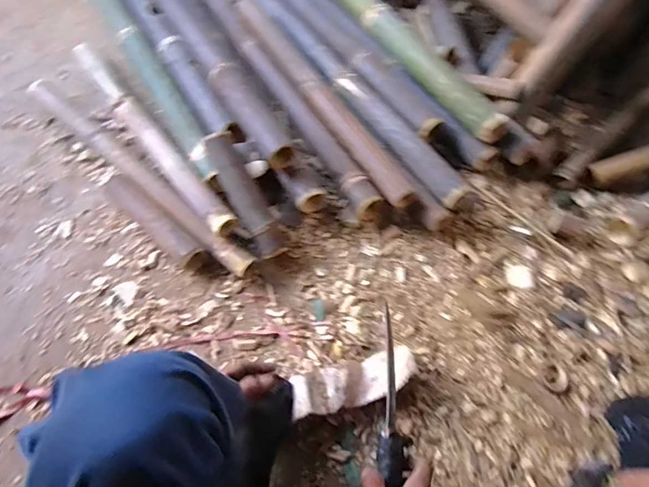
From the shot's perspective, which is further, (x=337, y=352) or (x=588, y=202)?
(x=588, y=202)

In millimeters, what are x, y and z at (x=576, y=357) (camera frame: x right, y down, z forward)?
(448, 203, 765)

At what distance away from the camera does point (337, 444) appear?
26.92 inches

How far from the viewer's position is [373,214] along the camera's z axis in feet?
2.870

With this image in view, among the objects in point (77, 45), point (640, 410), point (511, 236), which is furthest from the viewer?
point (77, 45)

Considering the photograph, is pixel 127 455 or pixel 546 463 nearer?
pixel 127 455

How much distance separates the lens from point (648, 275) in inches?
33.41

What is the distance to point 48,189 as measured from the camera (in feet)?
2.877

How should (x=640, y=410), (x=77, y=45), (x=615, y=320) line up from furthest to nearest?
(x=77, y=45)
(x=615, y=320)
(x=640, y=410)

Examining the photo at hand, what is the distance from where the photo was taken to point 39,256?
802 millimetres

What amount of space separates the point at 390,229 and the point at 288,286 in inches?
9.50

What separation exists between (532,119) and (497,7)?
263 mm

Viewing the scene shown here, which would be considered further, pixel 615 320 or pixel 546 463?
pixel 615 320

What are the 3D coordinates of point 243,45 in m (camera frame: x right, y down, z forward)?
(-0.186, -0.454, 1.019)

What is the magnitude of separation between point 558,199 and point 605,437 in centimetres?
48.1

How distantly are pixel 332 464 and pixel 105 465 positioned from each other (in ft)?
1.679

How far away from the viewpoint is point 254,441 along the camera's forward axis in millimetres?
637

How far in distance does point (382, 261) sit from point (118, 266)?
0.491 meters

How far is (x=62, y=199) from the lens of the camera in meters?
0.868

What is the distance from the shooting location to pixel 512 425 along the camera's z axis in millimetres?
716

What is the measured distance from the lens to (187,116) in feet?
3.066

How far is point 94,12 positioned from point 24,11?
7.83 inches

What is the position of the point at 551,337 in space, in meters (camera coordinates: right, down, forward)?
(0.411, 0.170, 0.781)
